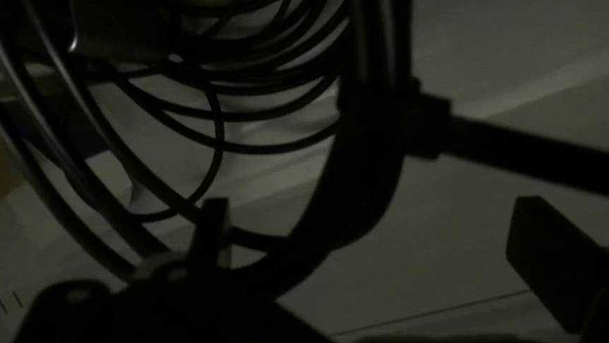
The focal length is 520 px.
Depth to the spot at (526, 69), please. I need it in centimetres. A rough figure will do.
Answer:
about 28 cm
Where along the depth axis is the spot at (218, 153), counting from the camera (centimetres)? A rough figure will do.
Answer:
about 31 cm
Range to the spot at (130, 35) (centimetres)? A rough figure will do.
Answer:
about 25 cm
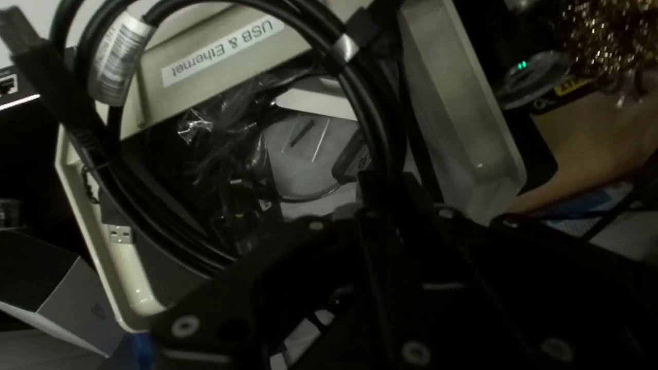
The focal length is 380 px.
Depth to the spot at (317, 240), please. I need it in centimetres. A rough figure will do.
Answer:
about 11 cm
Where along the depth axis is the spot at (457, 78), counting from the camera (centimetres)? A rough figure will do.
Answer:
about 17 cm
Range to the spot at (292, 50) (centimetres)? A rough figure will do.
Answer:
about 19 cm
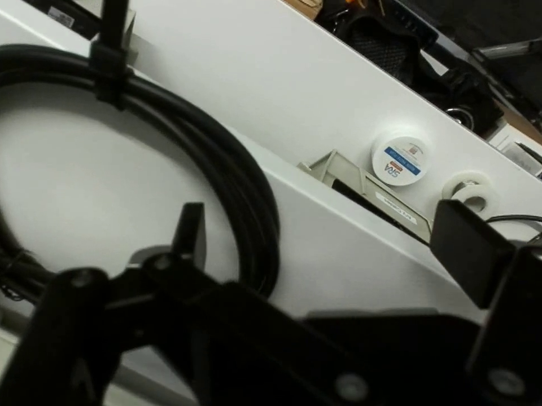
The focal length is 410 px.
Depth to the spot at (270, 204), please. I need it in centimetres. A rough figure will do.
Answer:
about 17 cm
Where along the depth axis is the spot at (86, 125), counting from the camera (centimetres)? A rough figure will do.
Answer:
about 17 cm
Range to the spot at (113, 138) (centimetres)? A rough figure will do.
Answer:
about 17 cm
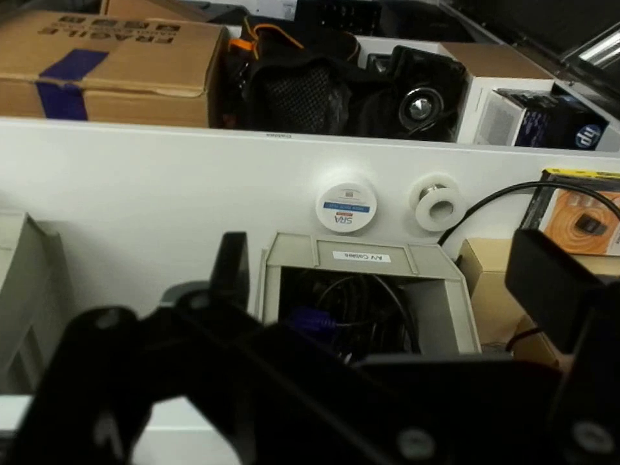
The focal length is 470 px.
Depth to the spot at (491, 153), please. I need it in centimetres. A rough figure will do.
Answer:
about 57 cm
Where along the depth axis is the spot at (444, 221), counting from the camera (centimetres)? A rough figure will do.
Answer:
about 59 cm
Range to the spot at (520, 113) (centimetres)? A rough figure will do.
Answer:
about 78 cm
